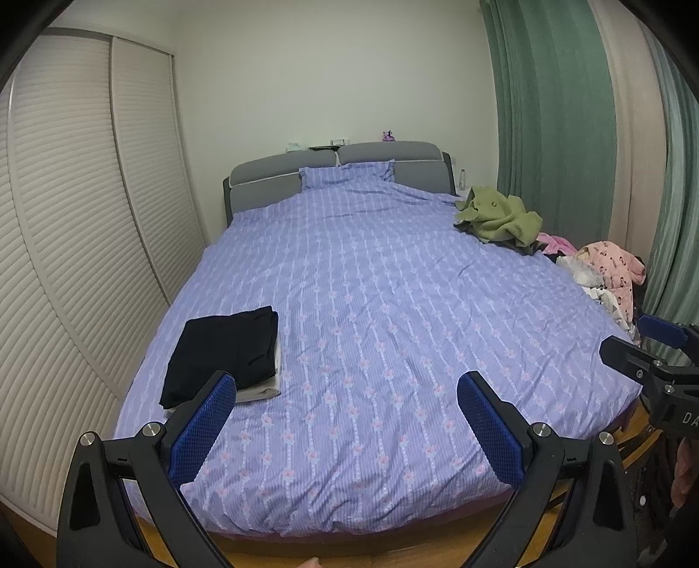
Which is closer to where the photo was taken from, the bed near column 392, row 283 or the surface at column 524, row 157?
the bed near column 392, row 283
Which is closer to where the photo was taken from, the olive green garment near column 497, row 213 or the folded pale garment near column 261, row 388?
the folded pale garment
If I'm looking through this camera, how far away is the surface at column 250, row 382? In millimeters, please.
558 mm
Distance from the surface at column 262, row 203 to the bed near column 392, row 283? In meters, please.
1.426 m
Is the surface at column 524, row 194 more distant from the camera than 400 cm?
no
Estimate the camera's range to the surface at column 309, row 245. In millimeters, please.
1243 mm
